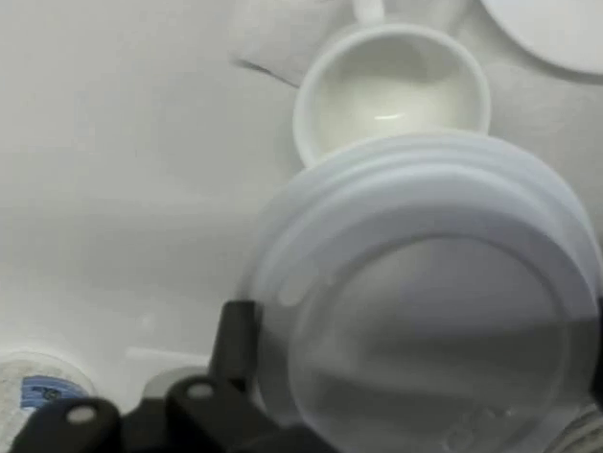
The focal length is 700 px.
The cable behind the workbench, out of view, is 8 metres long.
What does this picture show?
A black gripper is around a white plastic lid above a white surface, with a white handled cup and part of a white round object nearby.
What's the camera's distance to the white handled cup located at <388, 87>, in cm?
26.2
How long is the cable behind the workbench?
8 metres
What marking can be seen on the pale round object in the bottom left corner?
A blue label or patch
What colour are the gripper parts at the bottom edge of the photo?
The gripper parts are black.
